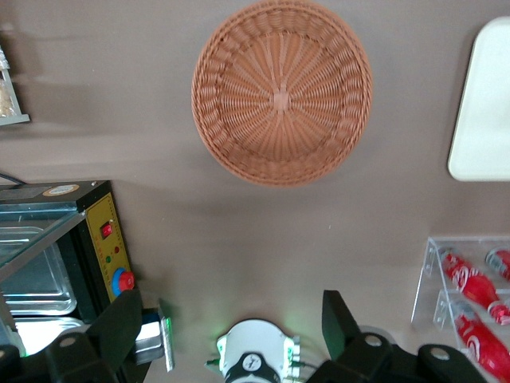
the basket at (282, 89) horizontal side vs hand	right
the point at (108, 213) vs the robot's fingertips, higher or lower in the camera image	higher
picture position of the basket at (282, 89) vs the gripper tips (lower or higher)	higher
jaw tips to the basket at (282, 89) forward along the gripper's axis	16.1 in
